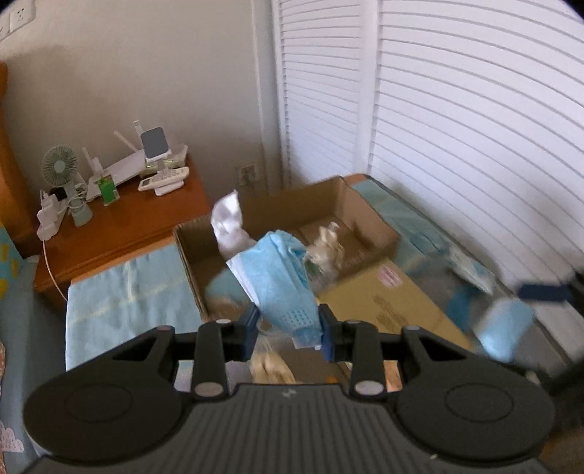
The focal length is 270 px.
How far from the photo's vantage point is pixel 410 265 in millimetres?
331

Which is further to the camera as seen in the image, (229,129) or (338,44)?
(229,129)

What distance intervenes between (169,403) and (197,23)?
0.909 metres

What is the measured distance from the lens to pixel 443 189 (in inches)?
14.52

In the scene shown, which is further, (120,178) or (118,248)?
(120,178)

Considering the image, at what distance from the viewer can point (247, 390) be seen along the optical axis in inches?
2.31

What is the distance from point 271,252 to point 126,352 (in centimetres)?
9.6

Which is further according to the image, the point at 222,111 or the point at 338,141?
the point at 222,111

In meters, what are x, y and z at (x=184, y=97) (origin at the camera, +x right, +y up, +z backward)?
(-0.325, 0.460, -0.711)

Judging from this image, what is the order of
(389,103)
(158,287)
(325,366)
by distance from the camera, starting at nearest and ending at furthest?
1. (325,366)
2. (158,287)
3. (389,103)

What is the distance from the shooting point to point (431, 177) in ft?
1.248

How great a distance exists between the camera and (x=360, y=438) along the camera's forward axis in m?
0.044

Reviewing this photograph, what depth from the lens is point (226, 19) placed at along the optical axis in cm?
60.2

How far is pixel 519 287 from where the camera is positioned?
0.913 ft

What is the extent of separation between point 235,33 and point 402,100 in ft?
2.028

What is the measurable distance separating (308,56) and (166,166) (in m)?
0.480

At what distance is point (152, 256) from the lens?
0.370 meters

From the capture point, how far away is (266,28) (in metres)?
0.656

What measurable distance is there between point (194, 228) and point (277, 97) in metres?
0.712

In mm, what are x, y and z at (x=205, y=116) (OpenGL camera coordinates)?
(-270, 418, -786)

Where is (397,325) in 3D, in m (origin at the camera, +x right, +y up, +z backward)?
(0.093, -0.069, -0.211)

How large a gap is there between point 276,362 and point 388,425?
0.197m

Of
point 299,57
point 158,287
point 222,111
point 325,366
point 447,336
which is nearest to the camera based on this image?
point 447,336
